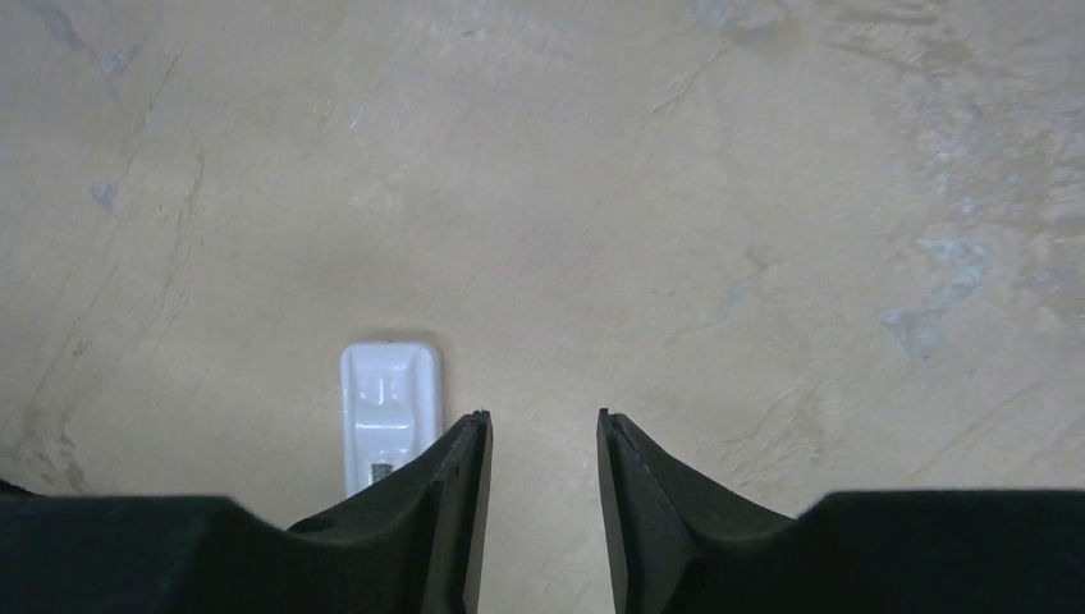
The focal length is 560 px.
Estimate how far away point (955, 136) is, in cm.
24.4
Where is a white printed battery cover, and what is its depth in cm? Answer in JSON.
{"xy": [389, 371], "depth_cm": 26.4}
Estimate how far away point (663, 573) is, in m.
0.071
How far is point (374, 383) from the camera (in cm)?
26.5
